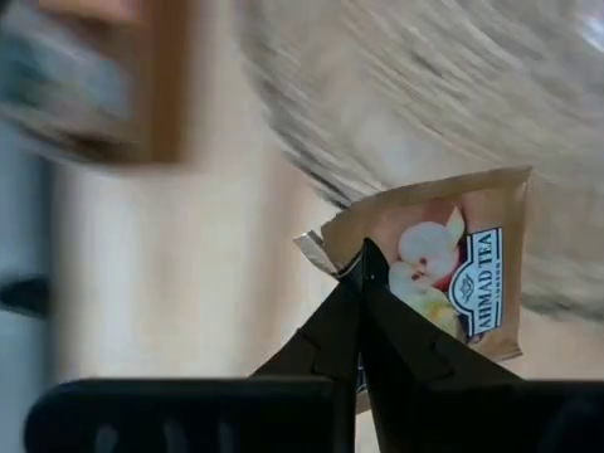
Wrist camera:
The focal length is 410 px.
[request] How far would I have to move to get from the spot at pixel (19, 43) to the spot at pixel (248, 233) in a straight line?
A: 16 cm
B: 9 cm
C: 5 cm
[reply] A
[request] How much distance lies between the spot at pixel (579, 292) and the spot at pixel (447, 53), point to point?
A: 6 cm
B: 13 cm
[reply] B
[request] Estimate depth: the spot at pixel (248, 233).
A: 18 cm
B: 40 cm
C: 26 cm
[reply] C
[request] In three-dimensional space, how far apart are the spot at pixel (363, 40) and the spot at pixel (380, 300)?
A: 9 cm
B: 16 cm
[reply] B
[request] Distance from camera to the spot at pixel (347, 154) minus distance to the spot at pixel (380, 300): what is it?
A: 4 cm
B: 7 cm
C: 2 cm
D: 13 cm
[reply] D
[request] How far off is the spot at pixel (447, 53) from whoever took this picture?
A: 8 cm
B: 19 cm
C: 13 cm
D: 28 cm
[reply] B
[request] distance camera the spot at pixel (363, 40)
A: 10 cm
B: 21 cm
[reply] B
